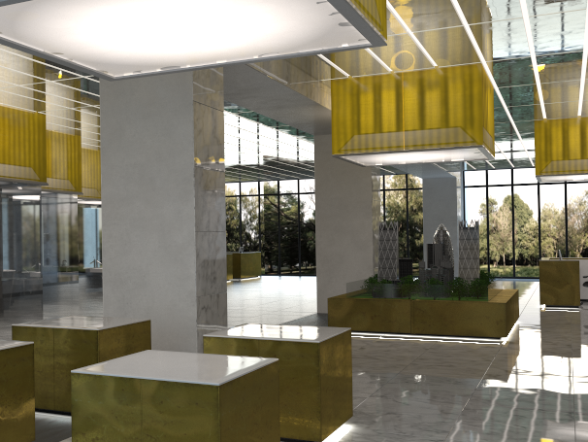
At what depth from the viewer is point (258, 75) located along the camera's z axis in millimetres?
16457

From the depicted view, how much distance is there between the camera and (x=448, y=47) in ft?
58.3

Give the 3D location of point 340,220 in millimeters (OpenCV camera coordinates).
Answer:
(1262, -26, 26408)

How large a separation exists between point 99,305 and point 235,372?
2218 cm

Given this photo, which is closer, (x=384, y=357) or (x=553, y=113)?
(x=384, y=357)

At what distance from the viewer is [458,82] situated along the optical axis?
1979 cm

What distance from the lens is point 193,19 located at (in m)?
7.37

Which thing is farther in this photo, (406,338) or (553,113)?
(553,113)

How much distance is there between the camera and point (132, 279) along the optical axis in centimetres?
1313

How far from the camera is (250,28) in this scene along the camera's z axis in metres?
7.85

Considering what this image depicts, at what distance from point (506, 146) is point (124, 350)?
2956 cm

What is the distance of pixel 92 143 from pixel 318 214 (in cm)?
911

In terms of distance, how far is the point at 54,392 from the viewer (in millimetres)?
10033

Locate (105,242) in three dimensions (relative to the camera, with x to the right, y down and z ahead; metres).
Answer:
(-2.95, 0.34, 13.26)

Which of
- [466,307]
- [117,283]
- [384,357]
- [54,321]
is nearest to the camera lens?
[54,321]

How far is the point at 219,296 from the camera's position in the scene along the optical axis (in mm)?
13817

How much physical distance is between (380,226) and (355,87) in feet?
13.7

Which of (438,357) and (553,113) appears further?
(553,113)

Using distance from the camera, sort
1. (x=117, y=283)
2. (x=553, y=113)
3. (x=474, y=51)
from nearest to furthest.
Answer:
(x=117, y=283) < (x=474, y=51) < (x=553, y=113)

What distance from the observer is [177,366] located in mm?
7068

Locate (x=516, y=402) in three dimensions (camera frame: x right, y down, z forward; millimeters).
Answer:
(2821, 2445, 12607)

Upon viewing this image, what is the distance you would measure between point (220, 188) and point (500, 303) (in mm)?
8227

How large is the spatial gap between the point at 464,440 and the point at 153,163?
19.4 ft
